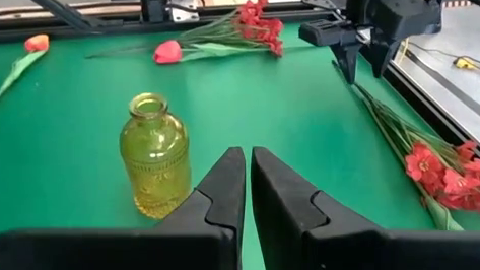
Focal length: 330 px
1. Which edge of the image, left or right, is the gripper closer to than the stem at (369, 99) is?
Left
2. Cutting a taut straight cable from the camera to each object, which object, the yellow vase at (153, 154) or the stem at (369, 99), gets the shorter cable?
The yellow vase
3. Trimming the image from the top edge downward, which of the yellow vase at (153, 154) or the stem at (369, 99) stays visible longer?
The yellow vase
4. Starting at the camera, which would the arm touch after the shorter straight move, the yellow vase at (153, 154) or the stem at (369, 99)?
The yellow vase
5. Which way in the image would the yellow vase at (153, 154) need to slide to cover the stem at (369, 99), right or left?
Right
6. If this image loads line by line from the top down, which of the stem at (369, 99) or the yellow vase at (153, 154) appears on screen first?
The stem
